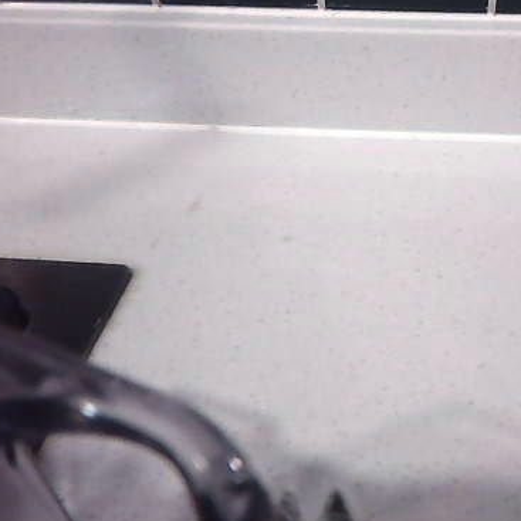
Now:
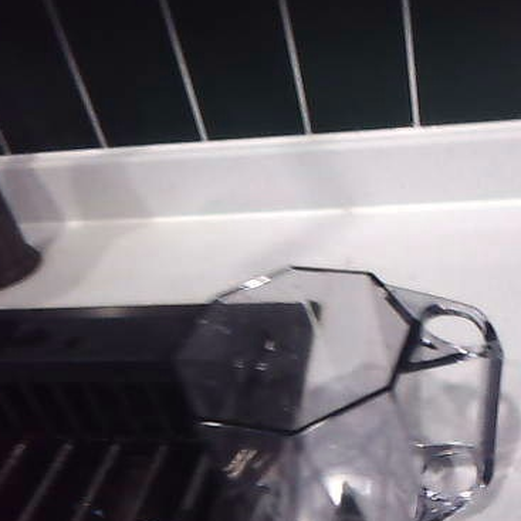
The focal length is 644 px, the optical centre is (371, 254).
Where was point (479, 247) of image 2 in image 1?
[397, 199]
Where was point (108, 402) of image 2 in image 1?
out of view
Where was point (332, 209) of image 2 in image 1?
[193, 124]
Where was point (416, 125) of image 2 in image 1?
[320, 7]
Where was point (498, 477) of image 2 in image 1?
out of view
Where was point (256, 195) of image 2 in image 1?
[76, 92]
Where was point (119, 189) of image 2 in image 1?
out of view
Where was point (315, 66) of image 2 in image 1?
out of view
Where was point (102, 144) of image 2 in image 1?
out of view
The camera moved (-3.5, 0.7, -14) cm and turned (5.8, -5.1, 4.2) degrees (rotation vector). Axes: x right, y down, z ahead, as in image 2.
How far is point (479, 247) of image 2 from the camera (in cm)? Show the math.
In image 1: (397, 199)
Lens distortion: small
With the camera's turn undone = (397, 199) rotated by (-5.8, 5.1, -4.2) degrees = (453, 260)
Disparity in x = 453 − 479 = -26 px
Pixels from centre = 453 − 371 = 82 px
Depth = (focal length × move right − pixels from centre × move ahead) ÷ disparity = (644 × (-3.5) − 82 × (-14)) ÷ (-26) = (-2254 − (-1148)) ÷ (-26) = -1106 ÷ (-26) = 42.5 cm
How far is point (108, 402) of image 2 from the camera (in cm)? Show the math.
In image 1: out of view, so can't triangulate
Estimated depth ≈ 38.3 cm
